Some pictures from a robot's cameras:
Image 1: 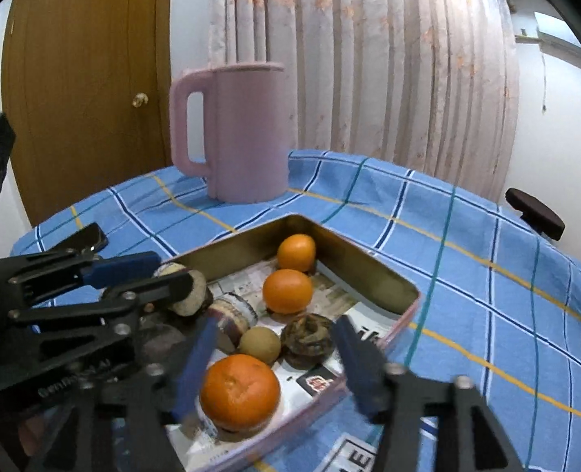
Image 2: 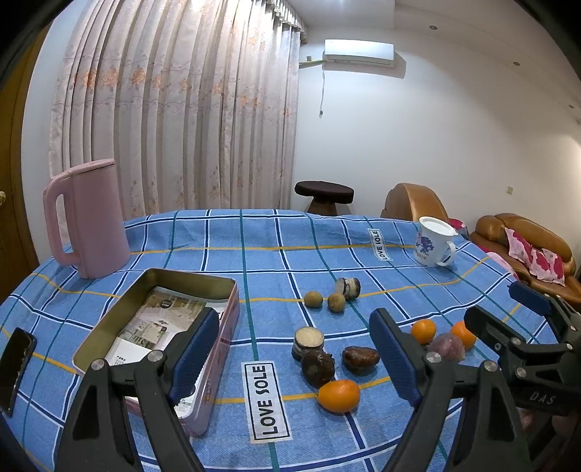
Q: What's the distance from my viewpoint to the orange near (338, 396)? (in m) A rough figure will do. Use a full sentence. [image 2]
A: Relative to the camera, the orange near (338, 396) sits at a depth of 0.17 metres.
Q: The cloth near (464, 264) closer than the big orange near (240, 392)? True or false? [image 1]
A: false
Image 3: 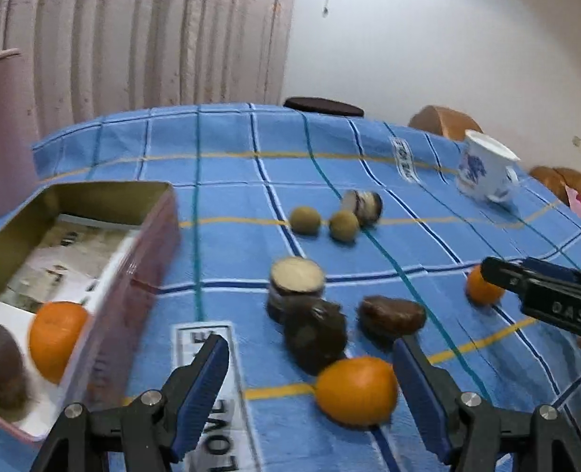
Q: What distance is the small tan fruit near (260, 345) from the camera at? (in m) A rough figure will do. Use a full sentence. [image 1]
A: The distance between the lens and the small tan fruit near (260, 345) is 0.15 metres.
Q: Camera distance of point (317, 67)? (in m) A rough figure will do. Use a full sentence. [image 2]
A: Along the camera's viewing axis, point (317, 67) is 2.03 metres out.
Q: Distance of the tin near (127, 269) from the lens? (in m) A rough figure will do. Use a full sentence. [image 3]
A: The distance between the lens and the tin near (127, 269) is 0.14 metres.
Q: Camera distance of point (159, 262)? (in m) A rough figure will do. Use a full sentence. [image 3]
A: From where the picture was taken, point (159, 262) is about 0.18 metres away.
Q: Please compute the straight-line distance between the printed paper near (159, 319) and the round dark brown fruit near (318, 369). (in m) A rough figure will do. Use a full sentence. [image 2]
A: The printed paper near (159, 319) and the round dark brown fruit near (318, 369) are 0.22 metres apart.
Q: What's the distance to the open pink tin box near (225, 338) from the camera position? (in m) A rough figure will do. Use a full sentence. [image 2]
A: The distance from the camera to the open pink tin box near (225, 338) is 0.22 metres.
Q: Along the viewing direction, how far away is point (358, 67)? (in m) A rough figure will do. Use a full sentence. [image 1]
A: Point (358, 67) is at a depth of 0.95 metres.
